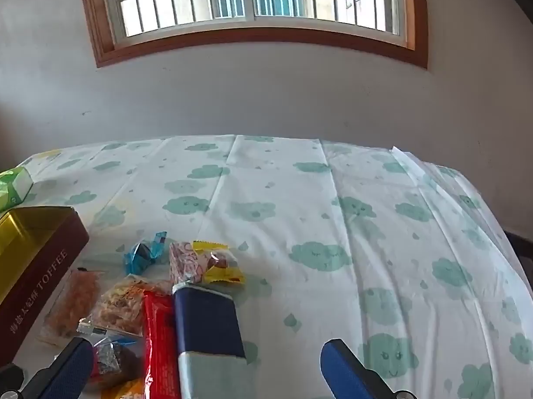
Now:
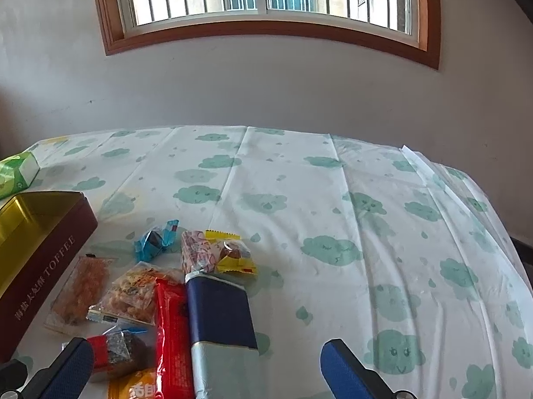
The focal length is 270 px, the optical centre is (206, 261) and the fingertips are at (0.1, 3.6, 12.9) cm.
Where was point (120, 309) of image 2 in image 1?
[109, 321]
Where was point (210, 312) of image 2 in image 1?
[197, 322]
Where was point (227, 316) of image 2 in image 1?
[214, 326]
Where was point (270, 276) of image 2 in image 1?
[258, 284]
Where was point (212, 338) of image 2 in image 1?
[199, 348]
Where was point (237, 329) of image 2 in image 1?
[224, 338]
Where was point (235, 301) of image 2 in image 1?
[222, 311]
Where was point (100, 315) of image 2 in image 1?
[90, 328]
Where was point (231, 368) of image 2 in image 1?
[217, 377]
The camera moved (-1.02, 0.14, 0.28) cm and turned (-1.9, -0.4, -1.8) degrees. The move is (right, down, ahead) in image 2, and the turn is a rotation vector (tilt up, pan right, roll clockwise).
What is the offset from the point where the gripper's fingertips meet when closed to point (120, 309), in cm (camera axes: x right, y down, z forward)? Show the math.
In image 1: (109, 321)
Lens distortion: too large to triangulate
Depth by eye ≈ 20.0 cm
Right of the camera ≈ -6.7 cm
Down from the camera ≈ 3.7 cm
Offset = (right, down, depth) − fingertips = (-6.7, 3.7, 20.0) − (0.1, 3.6, 12.9) = (-6.8, 0.1, 7.1) cm
Between the fingers? no
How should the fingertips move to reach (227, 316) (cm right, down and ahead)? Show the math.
In image 1: (214, 326)
Lens distortion: small
With the camera's turn undone = (214, 326) rotated by (1.9, 0.4, 1.8) degrees = (214, 317)
Shift in x = 214 − 227 = -13 px
Pixels from centre = 214 − 206 = 8 px
Depth = (focal length × move right − pixels from centre × move ahead) ÷ shift = (270 × (-1.02) − 8 × 0.28) ÷ (-13) = (-275.4 − 2.24) ÷ (-13) = -277.64 ÷ (-13) = 21.4 cm
Right of the camera = (x − centre x) × depth ÷ focal length = (227 − 206) × 21.4 ÷ 270 = 1.7 cm
Down from the camera = (y − centre y) × depth ÷ focal length = (316 − 261) × 21.4 ÷ 270 = 4.4 cm
Offset = (right, down, depth) − fingertips = (1.7, 4.4, 21.4) − (0.1, 3.6, 12.9) = (1.6, 0.8, 8.5) cm
Between the fingers? no
